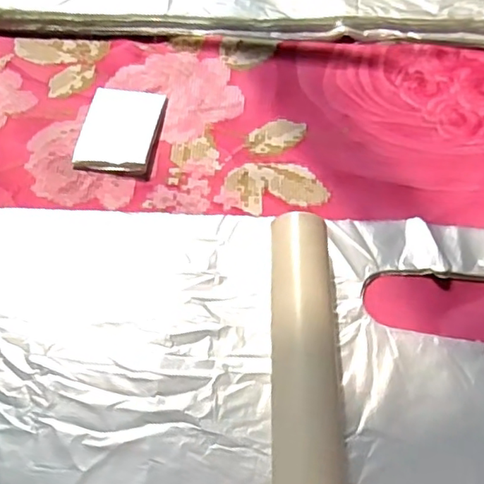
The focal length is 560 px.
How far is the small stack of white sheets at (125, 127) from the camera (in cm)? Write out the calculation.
Endpoints: (127, 90), (111, 173)
Actual size ≈ 7.3 cm
Size in pixels = sqrt((127 - 111)^2 + (173 - 90)^2) = 85 px
Distance = focal length * actual size / size in pixels = 560 * 7.3 / 85 = 48.1 cm
